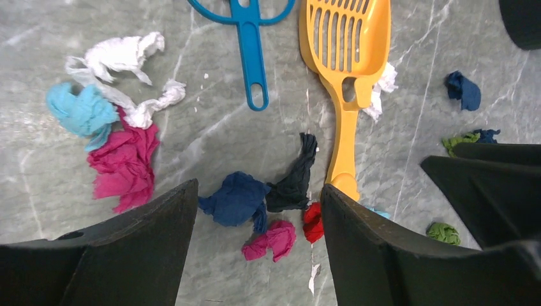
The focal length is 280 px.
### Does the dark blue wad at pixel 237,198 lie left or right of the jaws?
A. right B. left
B.

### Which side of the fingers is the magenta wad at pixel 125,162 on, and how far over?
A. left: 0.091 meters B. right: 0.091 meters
A.

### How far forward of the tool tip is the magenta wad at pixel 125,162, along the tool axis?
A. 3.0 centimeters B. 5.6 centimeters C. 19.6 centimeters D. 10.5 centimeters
A.

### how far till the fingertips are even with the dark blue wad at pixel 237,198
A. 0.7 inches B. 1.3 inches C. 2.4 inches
B.

